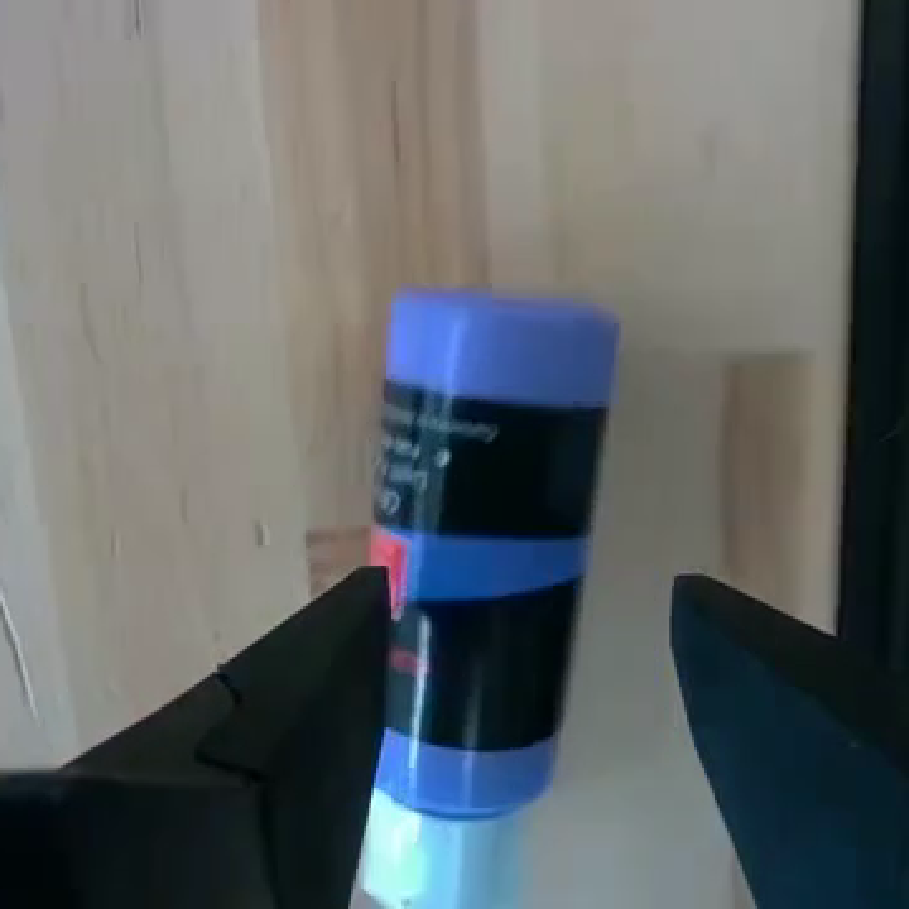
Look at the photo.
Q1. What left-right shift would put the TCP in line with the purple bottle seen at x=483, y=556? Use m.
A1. left 0.007

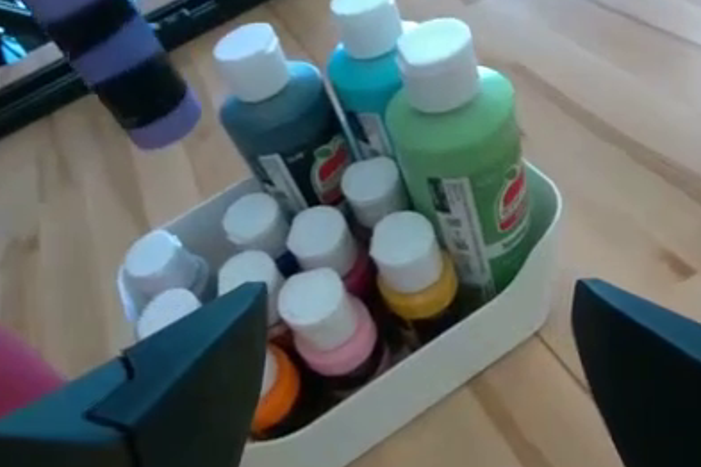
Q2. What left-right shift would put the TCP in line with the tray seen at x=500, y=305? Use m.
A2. right 0.042

